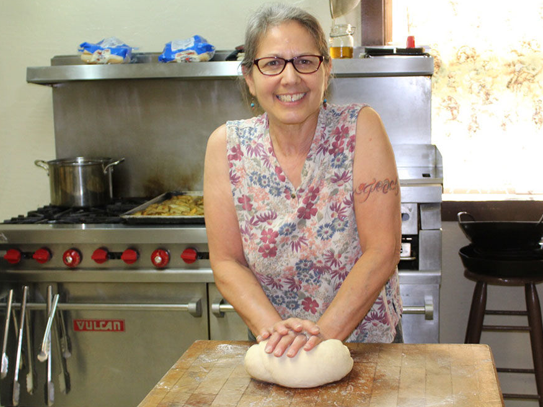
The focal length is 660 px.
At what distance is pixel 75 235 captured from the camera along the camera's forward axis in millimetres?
2300

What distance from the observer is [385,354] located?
4.34 feet

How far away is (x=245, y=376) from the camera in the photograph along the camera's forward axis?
4.14 feet

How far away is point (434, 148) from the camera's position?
2695mm

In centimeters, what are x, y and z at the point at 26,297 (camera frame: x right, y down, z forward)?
(-85, 33, 233)

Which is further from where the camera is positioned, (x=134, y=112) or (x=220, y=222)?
(x=134, y=112)

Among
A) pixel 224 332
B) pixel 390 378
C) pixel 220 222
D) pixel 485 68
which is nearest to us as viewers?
pixel 390 378

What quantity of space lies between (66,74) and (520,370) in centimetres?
211

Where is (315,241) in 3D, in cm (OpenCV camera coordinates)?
(10, 9, 149)

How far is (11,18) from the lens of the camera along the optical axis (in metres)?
2.93

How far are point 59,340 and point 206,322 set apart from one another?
52 cm

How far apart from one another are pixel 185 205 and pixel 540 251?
1.33m

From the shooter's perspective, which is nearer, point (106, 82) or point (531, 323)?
point (531, 323)

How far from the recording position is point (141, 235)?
89.4 inches

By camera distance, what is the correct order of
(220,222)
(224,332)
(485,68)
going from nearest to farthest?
(220,222), (224,332), (485,68)

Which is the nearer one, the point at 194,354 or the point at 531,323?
the point at 194,354

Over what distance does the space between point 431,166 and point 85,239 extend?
140 centimetres

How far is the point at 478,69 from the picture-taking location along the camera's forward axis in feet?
9.05

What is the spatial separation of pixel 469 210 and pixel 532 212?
26 cm

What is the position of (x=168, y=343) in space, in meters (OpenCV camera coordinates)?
(-0.36, 0.49, 2.33)

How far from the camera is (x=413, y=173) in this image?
2.73 m

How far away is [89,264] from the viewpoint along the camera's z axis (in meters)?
2.35

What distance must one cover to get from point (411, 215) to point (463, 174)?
26.1 inches
